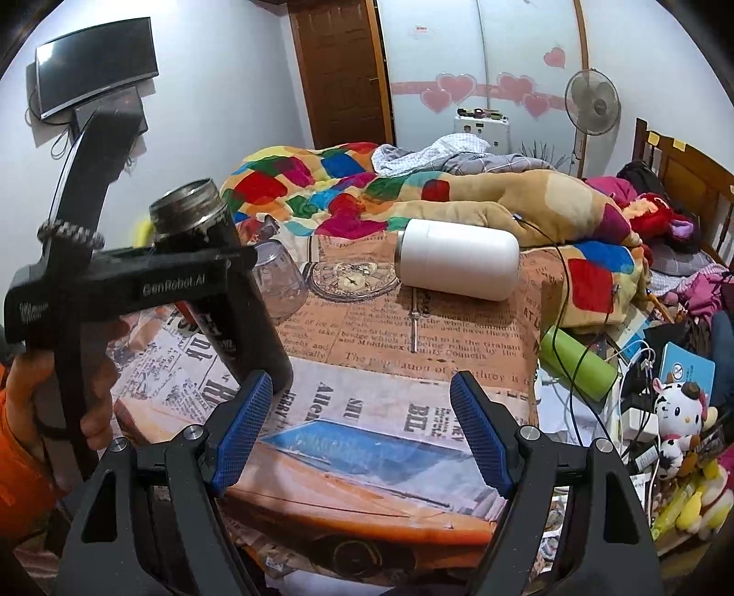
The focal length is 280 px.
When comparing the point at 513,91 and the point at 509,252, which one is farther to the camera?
the point at 513,91

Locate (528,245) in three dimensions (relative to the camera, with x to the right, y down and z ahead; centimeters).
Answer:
(37.8, -12.9, 54.1)

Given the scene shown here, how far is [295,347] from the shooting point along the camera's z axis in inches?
12.88

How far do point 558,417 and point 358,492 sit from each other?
350 millimetres

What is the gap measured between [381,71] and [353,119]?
906mm

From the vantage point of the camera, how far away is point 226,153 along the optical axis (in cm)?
164.0

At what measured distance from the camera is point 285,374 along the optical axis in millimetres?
272

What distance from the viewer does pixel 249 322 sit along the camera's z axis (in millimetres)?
216

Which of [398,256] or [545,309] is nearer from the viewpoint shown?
[398,256]

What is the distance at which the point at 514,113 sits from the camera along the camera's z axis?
144.8 centimetres

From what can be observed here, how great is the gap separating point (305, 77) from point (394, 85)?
116.1 centimetres

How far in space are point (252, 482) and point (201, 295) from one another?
0.644 feet

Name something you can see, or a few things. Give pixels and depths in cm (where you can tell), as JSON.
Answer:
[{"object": "clear glass", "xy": [277, 284]}, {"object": "dark cup", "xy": [248, 336], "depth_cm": 21.9}, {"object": "white cup", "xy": [459, 266], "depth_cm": 29.2}, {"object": "green bottle", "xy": [578, 366], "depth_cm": 35.3}, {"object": "plush toy", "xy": [679, 413]}, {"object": "newspaper-print cloth", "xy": [375, 403], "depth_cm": 26.2}]

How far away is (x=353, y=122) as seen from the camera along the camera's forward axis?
2411 millimetres

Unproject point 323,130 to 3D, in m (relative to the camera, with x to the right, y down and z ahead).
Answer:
(-0.358, -1.797, 2.551)

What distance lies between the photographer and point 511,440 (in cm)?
6.9

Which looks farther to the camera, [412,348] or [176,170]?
[176,170]

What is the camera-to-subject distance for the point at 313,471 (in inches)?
8.74
